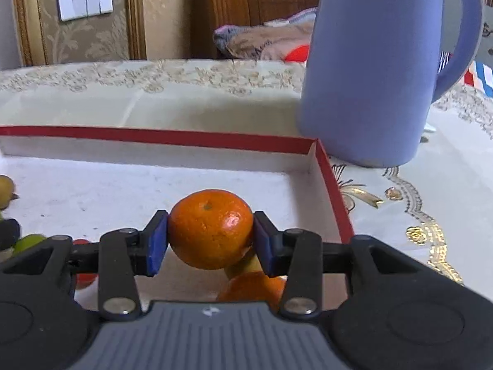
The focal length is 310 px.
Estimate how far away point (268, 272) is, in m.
0.097
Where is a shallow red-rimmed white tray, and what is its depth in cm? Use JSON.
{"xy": [84, 181], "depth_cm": 25.0}
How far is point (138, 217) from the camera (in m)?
0.217
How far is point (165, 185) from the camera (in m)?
0.247
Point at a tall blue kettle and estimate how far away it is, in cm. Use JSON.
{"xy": [373, 82], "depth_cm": 24.7}
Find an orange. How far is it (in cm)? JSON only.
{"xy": [210, 224], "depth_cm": 12.4}
